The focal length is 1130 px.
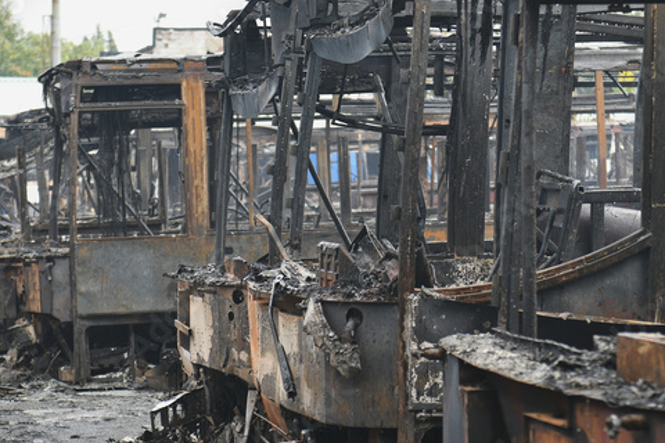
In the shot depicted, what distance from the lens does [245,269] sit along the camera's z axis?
9058mm

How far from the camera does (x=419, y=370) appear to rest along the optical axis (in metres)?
5.90

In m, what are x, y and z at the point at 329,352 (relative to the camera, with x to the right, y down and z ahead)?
(-0.02, 0.73, 6.23)

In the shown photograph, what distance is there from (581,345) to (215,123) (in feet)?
35.4

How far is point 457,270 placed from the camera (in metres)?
7.62

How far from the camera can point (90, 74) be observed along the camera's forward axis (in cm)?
1412

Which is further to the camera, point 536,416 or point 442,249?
point 442,249

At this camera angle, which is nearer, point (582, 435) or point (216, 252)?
point (582, 435)

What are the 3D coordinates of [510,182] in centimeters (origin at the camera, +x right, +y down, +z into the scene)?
(90, -20, 574)

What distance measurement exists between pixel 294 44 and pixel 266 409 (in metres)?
3.12

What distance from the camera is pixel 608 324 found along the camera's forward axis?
5.18 m

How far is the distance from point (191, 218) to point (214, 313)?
5327 mm

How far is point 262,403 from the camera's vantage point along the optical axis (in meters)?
8.38

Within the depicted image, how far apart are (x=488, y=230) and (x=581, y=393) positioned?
513 inches

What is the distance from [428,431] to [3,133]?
3219 cm

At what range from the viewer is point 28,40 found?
67579mm

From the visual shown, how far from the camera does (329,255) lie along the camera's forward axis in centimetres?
714

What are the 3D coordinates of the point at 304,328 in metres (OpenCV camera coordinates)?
(-0.17, 0.62, 6.54)

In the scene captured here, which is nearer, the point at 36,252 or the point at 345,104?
the point at 36,252

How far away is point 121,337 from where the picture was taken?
15.2 metres

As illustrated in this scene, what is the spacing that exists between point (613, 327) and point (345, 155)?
53.1 feet

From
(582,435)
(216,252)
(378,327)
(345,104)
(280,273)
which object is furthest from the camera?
(345,104)

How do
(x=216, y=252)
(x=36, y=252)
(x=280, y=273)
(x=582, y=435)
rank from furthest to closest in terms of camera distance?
(x=36, y=252) > (x=216, y=252) > (x=280, y=273) > (x=582, y=435)
